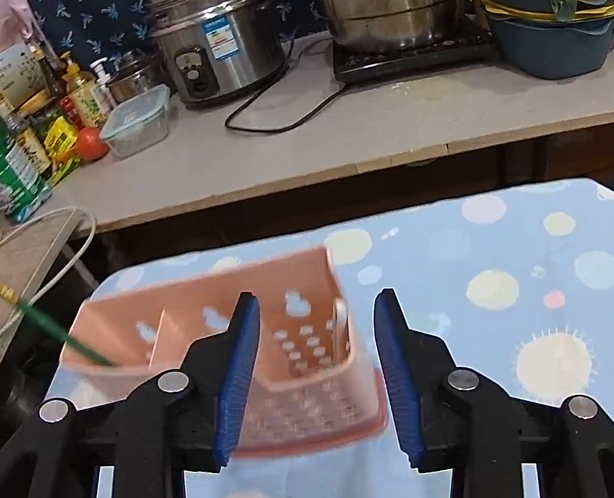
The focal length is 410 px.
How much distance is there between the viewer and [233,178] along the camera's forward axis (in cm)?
54.1

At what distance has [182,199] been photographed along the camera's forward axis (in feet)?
1.791

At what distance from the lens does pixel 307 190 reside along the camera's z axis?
56.1cm

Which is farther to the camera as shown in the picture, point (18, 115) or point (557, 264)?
point (18, 115)

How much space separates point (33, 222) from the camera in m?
0.596

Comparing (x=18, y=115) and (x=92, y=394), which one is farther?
(x=18, y=115)

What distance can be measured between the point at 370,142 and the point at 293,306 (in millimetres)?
311

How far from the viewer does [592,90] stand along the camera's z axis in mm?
443

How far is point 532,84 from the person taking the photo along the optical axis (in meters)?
0.497

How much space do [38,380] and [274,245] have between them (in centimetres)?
49.1

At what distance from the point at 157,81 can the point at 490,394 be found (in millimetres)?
994

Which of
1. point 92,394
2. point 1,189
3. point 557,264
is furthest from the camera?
point 1,189

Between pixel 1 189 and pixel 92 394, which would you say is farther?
pixel 1 189

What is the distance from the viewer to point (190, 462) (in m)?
0.069

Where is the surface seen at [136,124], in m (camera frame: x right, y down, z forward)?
(-0.317, -0.222, 0.679)

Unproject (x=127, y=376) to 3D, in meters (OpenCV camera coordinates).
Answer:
(-0.100, 0.074, 0.205)

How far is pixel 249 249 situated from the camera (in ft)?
1.573

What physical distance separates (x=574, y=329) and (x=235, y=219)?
0.463 m

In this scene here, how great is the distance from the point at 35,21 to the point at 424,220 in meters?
1.204

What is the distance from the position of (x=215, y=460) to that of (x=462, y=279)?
320 millimetres

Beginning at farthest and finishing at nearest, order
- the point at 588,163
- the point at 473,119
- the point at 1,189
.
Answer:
the point at 1,189
the point at 588,163
the point at 473,119

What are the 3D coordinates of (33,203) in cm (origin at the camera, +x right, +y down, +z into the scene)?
(-55.9, -7.8, 69.2)

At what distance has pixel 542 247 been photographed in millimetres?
340
